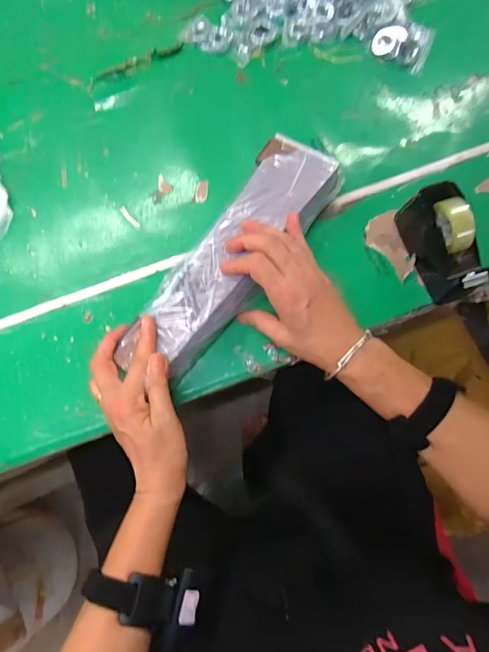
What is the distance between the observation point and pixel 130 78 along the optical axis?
0.533 m

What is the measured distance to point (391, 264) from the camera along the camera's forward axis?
1.559ft

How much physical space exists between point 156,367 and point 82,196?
9.79 inches

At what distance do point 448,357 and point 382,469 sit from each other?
45.0cm

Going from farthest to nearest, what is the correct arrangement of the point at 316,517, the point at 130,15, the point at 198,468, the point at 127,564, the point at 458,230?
the point at 198,468 → the point at 130,15 → the point at 316,517 → the point at 458,230 → the point at 127,564

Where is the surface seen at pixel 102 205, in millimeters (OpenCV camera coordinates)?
(-170, -144, 499)

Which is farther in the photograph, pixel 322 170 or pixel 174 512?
pixel 322 170

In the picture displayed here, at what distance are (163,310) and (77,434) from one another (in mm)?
163

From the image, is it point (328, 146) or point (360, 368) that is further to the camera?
point (328, 146)

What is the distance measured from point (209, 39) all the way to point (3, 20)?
0.284 m

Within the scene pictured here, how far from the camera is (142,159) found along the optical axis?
510 millimetres

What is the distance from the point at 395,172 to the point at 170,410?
1.246 feet

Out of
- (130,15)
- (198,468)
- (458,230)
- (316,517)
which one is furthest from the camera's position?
(198,468)

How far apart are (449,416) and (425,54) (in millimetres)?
437

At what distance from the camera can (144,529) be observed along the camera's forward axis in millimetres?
355

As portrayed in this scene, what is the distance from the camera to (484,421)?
35.4 centimetres

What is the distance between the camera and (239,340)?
0.460 metres

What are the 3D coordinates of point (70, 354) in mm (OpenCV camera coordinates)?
(-192, 32, 460)

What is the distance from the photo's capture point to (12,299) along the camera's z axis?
475mm

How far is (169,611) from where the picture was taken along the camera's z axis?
0.356m

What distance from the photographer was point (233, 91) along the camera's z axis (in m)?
0.523

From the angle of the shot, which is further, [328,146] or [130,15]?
[130,15]

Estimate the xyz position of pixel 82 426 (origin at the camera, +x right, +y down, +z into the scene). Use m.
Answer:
(-0.172, 0.107, 0.442)
